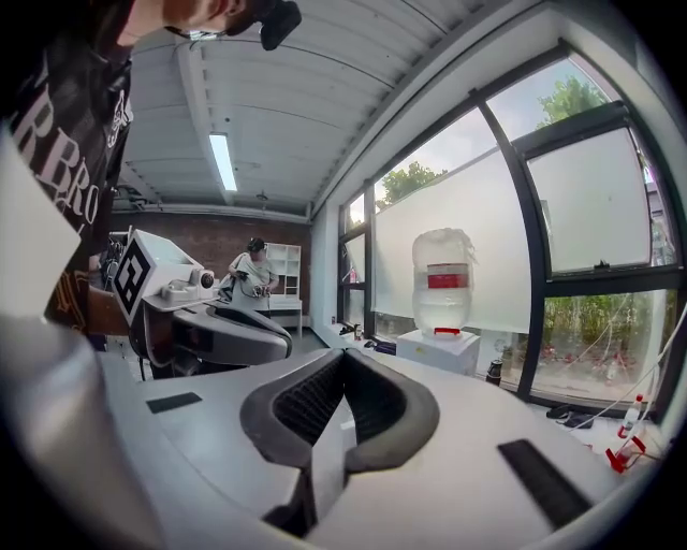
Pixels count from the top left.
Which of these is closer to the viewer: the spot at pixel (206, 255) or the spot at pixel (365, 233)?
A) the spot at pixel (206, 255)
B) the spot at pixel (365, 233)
B
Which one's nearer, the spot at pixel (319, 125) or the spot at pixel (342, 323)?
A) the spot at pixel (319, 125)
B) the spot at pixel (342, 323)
A
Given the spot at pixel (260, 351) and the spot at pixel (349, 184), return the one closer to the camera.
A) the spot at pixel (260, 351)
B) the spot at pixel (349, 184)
A
